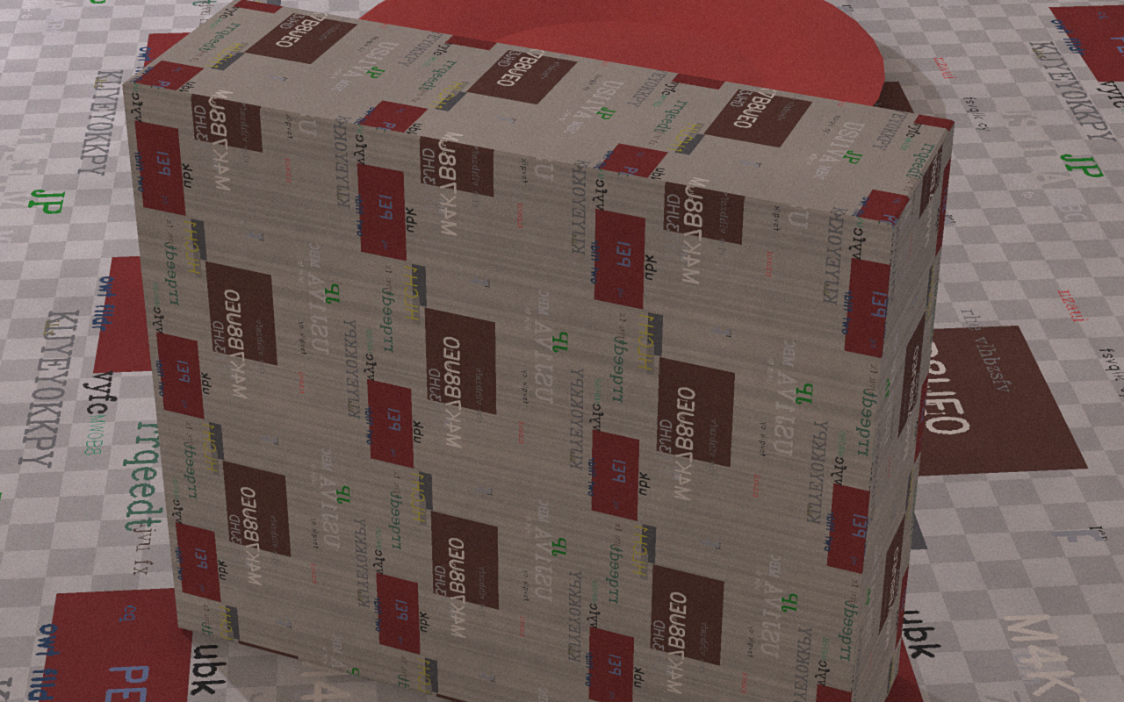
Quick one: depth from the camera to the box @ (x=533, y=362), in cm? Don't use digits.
sixty centimetres

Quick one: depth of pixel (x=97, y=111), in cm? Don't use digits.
one hundred centimetres

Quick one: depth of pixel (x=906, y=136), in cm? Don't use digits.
fifty-eight centimetres

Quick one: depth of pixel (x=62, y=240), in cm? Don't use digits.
ninety centimetres

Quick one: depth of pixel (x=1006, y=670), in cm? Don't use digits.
sixty-eight centimetres

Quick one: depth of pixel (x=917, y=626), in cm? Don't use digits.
seventy centimetres

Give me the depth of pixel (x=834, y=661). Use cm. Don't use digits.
sixty-one centimetres

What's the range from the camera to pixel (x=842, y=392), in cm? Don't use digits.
fifty-seven centimetres

